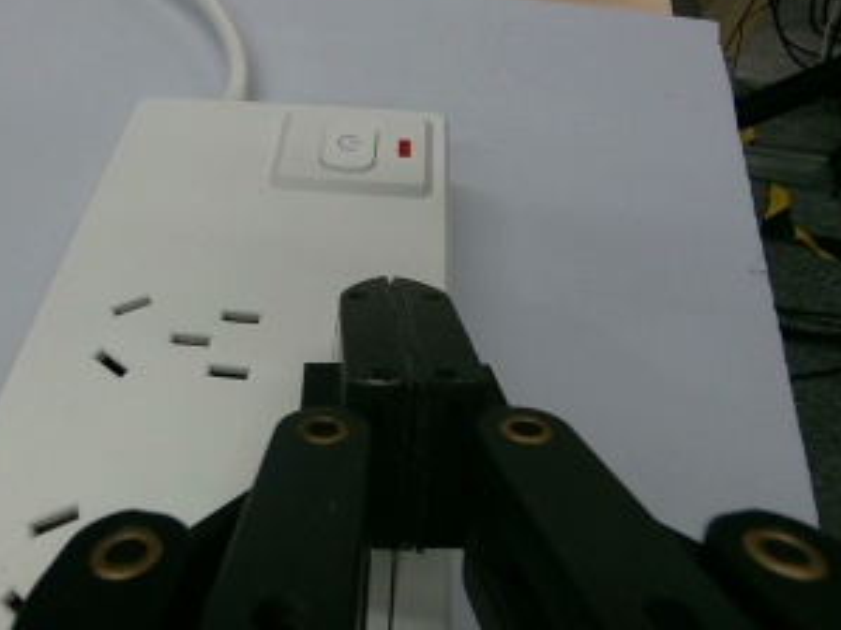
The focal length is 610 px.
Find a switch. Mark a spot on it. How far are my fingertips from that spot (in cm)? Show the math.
Where the fingertips would meet: pixel (384, 327), depth ≈ 11.2 cm
Switch: pixel (352, 133), depth ≈ 15.3 cm
Forward = object depth - fingertip depth = 15.3 - 11.2 = 4.1 cm
Right of the fingertips ≈ -0.5 cm
Down from the fingertips ≈ -4.6 cm
Distance = √(forward² + right² + down²) = √(4.1² + (-0.5)² + (-4.6)²) = 6.2 cm
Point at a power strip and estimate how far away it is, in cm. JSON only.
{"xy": [265, 203], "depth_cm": 14.2}
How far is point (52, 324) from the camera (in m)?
0.124
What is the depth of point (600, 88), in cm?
20.4
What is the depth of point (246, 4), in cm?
23.7
